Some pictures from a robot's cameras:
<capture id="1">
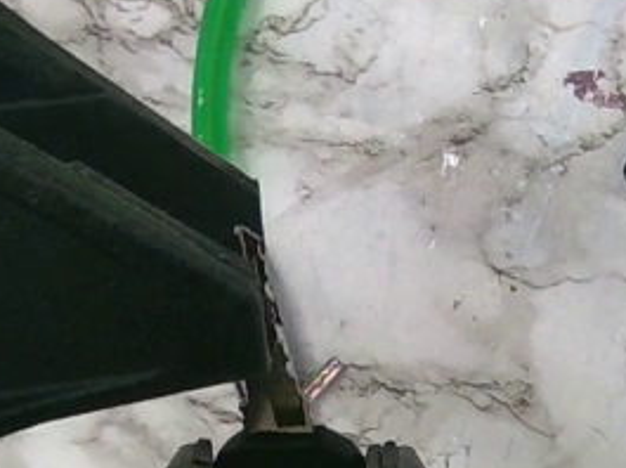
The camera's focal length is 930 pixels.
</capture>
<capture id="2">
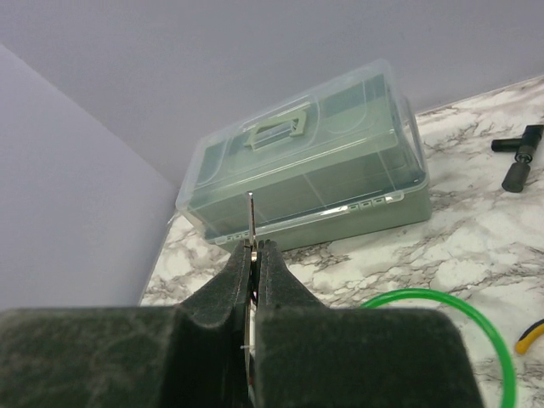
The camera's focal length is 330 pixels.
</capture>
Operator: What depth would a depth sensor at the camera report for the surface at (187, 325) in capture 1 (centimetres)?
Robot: 11.2 cm
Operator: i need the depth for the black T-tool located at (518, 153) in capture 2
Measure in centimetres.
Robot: 51.3 cm
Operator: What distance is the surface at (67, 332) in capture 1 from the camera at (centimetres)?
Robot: 10.8 cm
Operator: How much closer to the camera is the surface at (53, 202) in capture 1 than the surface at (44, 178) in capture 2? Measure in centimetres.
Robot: 65.5 cm
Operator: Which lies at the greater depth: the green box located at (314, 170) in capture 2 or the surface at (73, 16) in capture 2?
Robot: the surface at (73, 16) in capture 2
